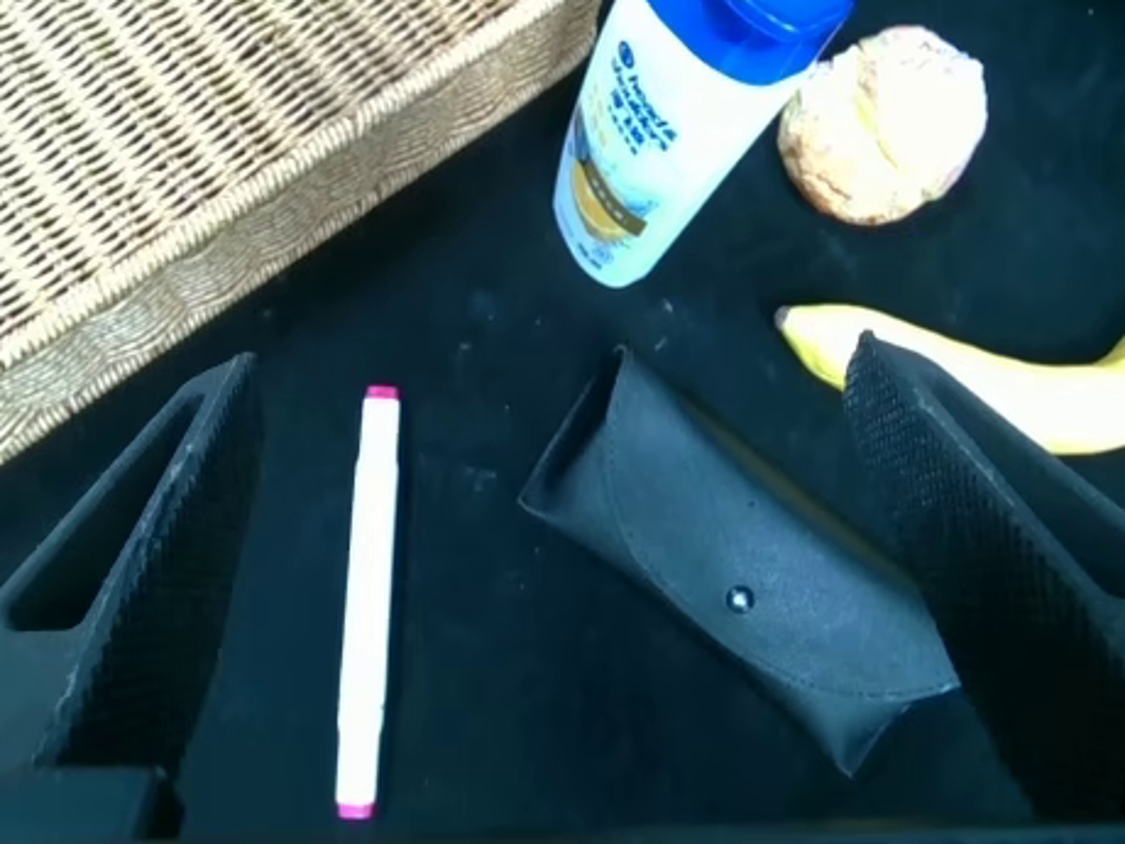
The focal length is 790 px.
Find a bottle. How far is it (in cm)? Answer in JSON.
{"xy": [720, 28], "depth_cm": 18.0}
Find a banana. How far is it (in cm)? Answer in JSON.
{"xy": [1089, 407], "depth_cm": 30.3}
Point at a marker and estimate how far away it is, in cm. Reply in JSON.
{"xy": [368, 607], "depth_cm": 28.7}
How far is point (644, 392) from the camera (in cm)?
28.2
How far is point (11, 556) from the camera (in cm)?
28.7
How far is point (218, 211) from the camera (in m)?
0.251
